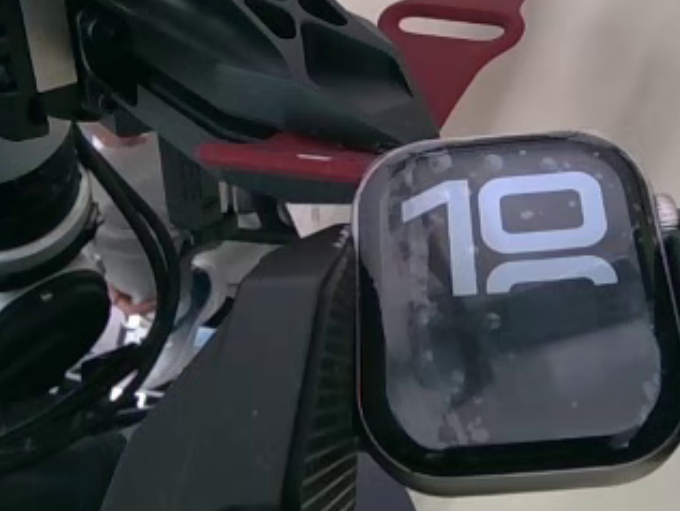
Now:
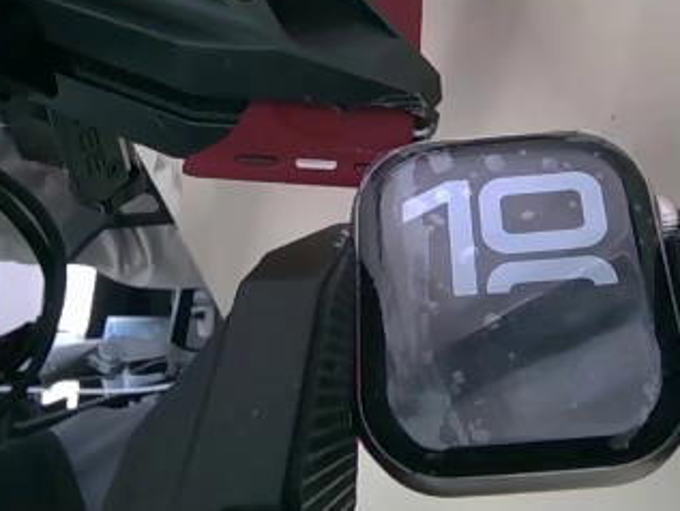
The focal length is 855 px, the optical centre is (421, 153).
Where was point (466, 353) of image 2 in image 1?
moved
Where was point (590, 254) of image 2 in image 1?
moved
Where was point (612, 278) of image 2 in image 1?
moved
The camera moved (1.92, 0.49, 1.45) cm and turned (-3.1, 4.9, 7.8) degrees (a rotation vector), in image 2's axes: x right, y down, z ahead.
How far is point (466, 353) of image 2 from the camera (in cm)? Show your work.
Match in image 1: it moved, so can't triangulate
Estimated depth: about 8.7 cm
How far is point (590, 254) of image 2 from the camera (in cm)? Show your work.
Match in image 1: it moved, so can't triangulate
Estimated depth: about 8.8 cm
